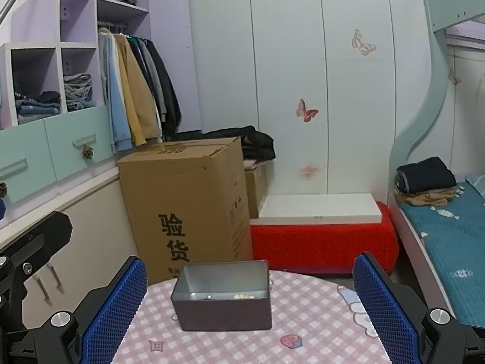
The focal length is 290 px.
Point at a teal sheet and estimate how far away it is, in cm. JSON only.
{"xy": [465, 237], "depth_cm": 95.4}
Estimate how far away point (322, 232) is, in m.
1.381
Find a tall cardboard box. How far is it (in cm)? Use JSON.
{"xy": [184, 191], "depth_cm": 104.3}
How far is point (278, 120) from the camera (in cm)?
162.3
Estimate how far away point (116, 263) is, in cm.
108.9
